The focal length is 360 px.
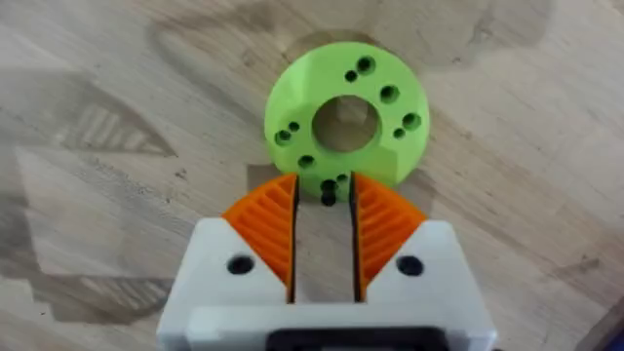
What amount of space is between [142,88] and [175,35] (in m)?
0.036

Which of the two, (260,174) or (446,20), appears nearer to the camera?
(446,20)

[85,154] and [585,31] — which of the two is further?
[85,154]

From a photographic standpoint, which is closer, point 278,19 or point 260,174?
point 278,19

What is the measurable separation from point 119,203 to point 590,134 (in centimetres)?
29.1

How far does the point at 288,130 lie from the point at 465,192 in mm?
118

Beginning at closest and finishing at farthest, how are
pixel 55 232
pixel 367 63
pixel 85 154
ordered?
pixel 367 63, pixel 85 154, pixel 55 232

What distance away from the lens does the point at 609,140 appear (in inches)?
8.22

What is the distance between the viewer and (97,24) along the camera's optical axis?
19.1 cm

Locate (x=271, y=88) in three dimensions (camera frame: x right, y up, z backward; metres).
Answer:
(-0.025, 0.047, -0.202)

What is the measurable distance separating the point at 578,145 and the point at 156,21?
0.250 metres

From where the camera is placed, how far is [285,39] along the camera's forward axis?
0.630 feet

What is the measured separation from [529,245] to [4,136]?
338 mm

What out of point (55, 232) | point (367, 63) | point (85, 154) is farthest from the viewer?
point (55, 232)

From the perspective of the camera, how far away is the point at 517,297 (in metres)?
0.251

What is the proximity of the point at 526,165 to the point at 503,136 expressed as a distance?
25 millimetres

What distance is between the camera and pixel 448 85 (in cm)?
19.9

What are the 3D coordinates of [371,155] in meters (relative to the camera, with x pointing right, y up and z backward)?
(0.031, 0.008, -0.198)

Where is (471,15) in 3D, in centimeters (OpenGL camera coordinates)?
(8.1, 8.1, -18.6)

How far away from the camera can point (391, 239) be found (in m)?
0.155

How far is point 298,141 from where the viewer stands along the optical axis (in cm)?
19.4

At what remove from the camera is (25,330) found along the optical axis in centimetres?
27.1

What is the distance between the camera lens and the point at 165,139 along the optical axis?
0.214 m
